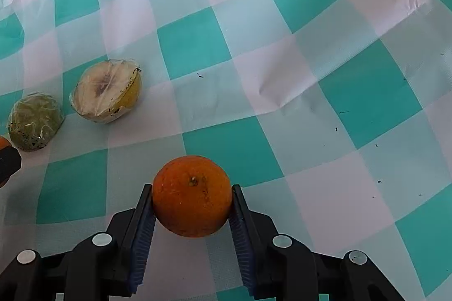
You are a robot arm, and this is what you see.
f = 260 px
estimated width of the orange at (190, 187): 3.4 cm
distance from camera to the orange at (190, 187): 9.9 cm
